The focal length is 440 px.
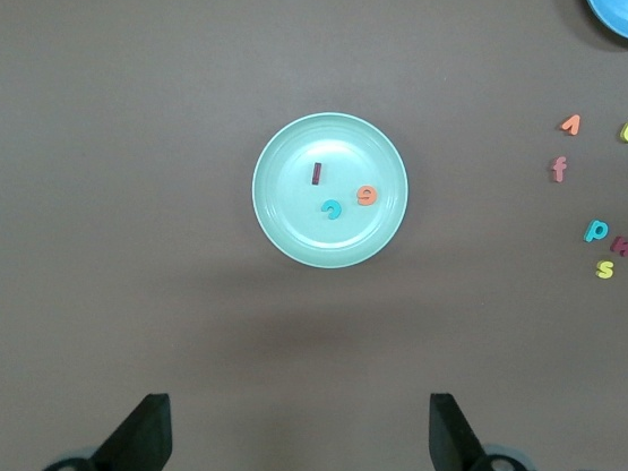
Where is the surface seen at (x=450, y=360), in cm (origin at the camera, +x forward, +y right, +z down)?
(62.2, 19.7, 18.0)

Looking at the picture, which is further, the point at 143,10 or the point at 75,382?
the point at 75,382

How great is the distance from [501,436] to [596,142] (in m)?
0.443

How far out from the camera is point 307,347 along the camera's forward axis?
61.8 centimetres

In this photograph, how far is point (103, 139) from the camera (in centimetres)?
57.2

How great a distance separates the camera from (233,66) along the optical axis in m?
0.556

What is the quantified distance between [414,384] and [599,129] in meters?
0.431

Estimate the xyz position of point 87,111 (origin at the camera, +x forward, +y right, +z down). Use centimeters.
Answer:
(56.6, -28.8, -15.8)

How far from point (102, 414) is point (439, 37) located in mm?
694

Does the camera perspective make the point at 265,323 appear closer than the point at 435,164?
No

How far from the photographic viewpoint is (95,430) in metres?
0.641

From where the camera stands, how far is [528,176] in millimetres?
578

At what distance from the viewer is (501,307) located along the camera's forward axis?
608 millimetres

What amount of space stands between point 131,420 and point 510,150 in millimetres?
568

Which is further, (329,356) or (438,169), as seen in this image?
(329,356)

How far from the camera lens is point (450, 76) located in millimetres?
557

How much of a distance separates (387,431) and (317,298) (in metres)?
0.231

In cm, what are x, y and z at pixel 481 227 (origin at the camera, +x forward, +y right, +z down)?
(58.9, 22.8, -1.1)

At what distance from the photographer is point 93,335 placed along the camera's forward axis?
0.616 meters

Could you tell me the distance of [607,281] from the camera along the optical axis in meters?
0.601

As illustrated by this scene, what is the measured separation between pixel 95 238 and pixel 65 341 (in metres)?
0.156
